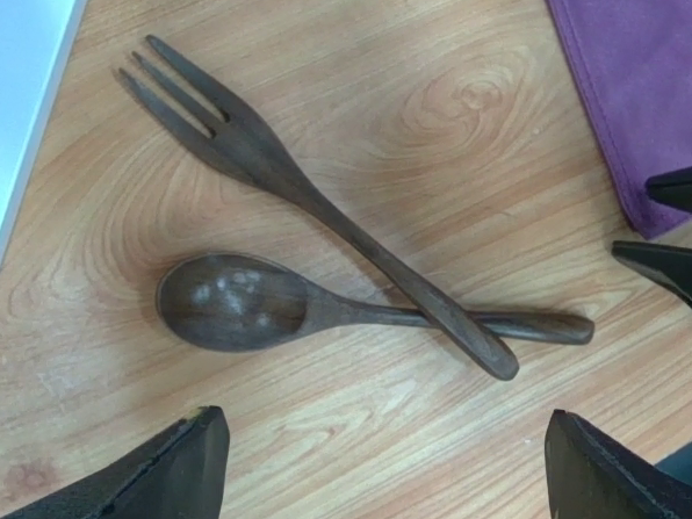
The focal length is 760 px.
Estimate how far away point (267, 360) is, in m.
0.262
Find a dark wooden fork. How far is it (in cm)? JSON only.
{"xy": [236, 145], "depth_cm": 24.5}
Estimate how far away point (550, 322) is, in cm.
28.2
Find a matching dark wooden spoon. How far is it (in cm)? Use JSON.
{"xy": [236, 304], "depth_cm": 23.8}
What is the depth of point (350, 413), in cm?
27.3
